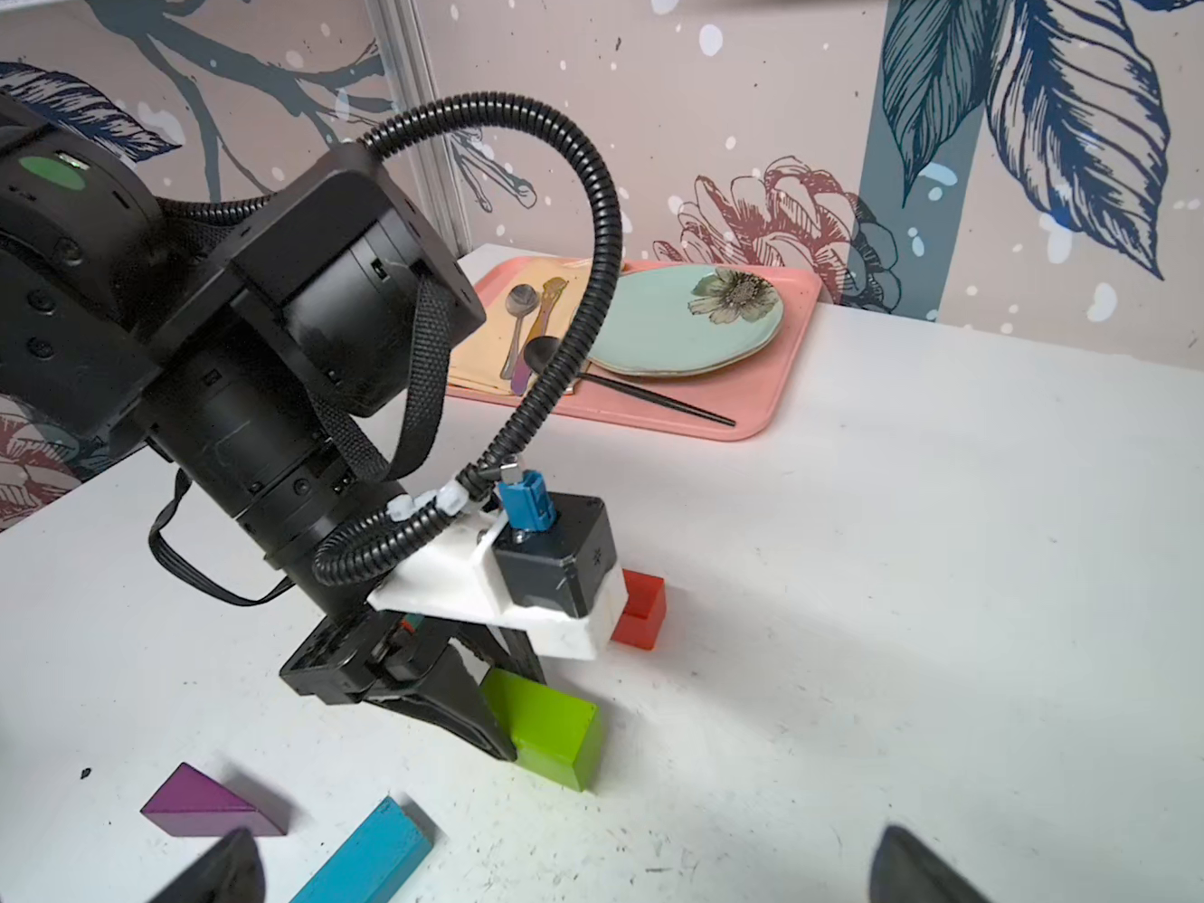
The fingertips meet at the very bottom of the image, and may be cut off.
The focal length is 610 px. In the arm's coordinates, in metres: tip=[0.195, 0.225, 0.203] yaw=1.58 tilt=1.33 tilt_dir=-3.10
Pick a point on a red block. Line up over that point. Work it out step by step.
Red block: at (647, 590)
Going straight down, the gripper lands: below the image
Gap right in the image: about 0.022 m
Gap up in the image: about 0.194 m
Image right, in the arm's axes = (cos(yaw), sin(yaw)) = (cos(1.58), sin(1.58)) = (-0.009, 1.000)
Image up, in the arm's axes = (-sin(yaw), cos(yaw)) = (-1.000, -0.009)
Move = gap right * image right + gap up * image up = 0.022 * (-0.009, 1.000) + 0.194 * (-1.000, -0.009) = (-0.194, 0.020) m
Goal = tip + move = (0.195, 0.225) + (-0.194, 0.020) = (0.001, 0.245) m
Distance to move = sqrt((-0.194)^2 + 0.020^2) = 0.195 m
Already lined up (within 0.02 m)? 0.195 >= 0.02, so no
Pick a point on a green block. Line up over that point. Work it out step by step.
Green block: at (550, 722)
Going straight down, the gripper lands: below the image
Gap right in the image: about -0.031 m
Gap up in the image: about 0.117 m
Image right, in the arm's axes = (cos(yaw), sin(yaw)) = (cos(1.58), sin(1.58)) = (-0.009, 1.000)
Image up, in the arm's axes = (-sin(yaw), cos(yaw)) = (-1.000, -0.009)
Move = gap right * image right + gap up * image up = -0.031 * (-0.009, 1.000) + 0.117 * (-1.000, -0.009) = (-0.117, -0.032) m
Goal = tip + move = (0.195, 0.225) + (-0.117, -0.032) = (0.078, 0.193) m
Distance to move = sqrt((-0.117)^2 + (-0.032)^2) = 0.121 m
Already lined up (within 0.02 m)? 0.121 >= 0.02, so no
